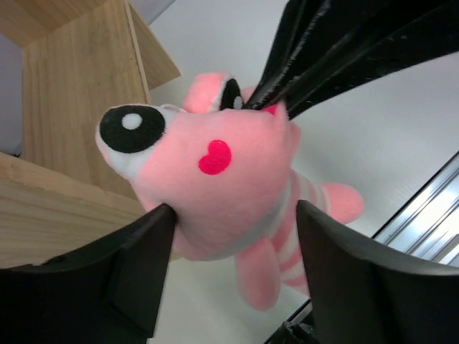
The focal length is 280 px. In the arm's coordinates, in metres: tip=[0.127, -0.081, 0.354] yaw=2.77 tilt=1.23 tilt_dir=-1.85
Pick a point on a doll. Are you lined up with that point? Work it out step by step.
Doll: at (214, 159)
Where the gripper would land if lowered vertically: (234, 208)
Offset right in the picture ≈ -0.001 m
Offset up in the picture ≈ 0.017 m
Picture right, in the arm's axes = (cos(yaw), sin(yaw)) = (cos(2.77), sin(2.77)) = (-0.932, 0.363)
Picture up, in the arm's axes = (-sin(yaw), cos(yaw)) = (-0.363, -0.932)
Move = offset right × picture right + offset up × picture up = -0.001 × (-0.932, 0.363) + 0.017 × (-0.363, -0.932) = (-0.005, -0.016) m
Target = tip + move = (0.127, -0.081) + (-0.005, -0.016) = (0.122, -0.097) m
Length of the move = √((-0.005)² + (-0.016)²) = 0.017 m
Lined up (within 0.02 m)? 0.017 < 0.02, so yes
